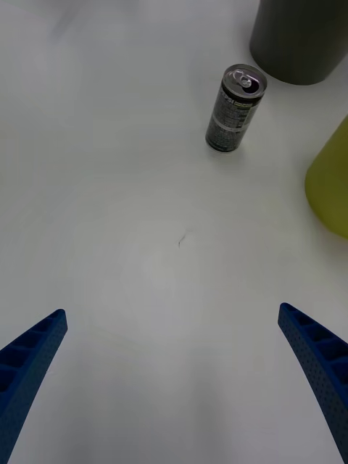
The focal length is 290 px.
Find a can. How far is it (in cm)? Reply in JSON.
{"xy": [239, 92], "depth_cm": 31.7}
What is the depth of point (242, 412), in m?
0.29
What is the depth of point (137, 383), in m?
0.29
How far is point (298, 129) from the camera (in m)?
0.44
